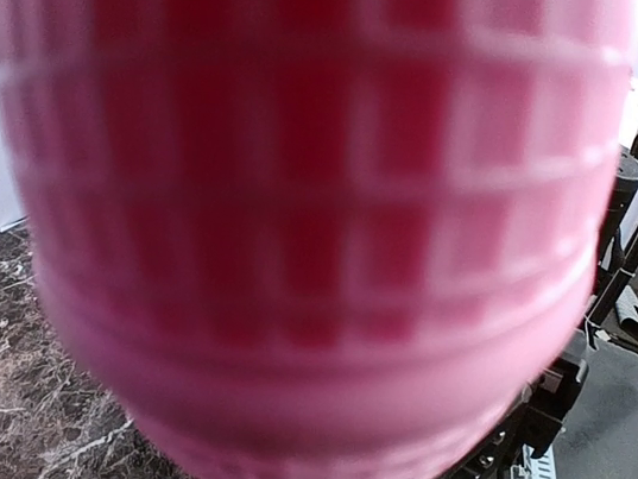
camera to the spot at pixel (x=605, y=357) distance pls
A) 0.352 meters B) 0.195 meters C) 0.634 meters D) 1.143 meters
C)
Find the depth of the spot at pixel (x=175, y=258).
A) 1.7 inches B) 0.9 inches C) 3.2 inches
A)
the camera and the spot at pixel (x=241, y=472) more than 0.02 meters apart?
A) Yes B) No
A)
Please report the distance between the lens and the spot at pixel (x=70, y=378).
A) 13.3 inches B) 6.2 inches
A)
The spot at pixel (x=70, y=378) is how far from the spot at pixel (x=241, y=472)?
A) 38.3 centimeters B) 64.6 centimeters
A)
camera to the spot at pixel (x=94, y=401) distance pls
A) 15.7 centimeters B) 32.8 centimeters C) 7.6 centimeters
B)
